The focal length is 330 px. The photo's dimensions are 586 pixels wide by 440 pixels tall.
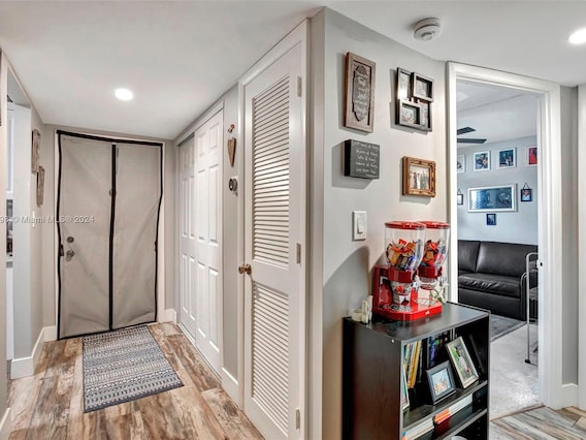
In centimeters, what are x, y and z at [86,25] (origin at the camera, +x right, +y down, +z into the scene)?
(-101, -95, 161)

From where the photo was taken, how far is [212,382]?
261 centimetres

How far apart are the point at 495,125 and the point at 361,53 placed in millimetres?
3232

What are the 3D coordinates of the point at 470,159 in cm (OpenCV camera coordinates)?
(291, -99, 540)

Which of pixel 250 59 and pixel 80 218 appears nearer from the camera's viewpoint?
pixel 250 59

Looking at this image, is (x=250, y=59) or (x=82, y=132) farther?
(x=82, y=132)

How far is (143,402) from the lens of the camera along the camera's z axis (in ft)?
7.67

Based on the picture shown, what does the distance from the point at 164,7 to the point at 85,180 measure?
2758mm

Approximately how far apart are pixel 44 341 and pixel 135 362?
4.05 ft

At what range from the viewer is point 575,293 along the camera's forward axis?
7.85 feet

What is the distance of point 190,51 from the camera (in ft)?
6.12

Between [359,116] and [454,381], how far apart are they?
1337 millimetres

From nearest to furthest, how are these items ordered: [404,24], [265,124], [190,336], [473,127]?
[404,24] < [265,124] < [190,336] < [473,127]

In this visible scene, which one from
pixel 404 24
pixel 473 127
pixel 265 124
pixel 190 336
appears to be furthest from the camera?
pixel 473 127

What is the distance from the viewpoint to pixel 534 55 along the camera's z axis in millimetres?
1914

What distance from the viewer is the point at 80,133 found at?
3.55m

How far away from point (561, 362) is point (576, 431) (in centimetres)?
43

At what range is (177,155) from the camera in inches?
156

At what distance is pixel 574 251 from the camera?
94.1 inches

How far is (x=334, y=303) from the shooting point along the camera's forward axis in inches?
59.7

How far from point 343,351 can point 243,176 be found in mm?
1255

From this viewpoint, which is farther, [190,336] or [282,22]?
[190,336]

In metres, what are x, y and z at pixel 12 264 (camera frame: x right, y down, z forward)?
(-2.30, 0.37, 2.70)
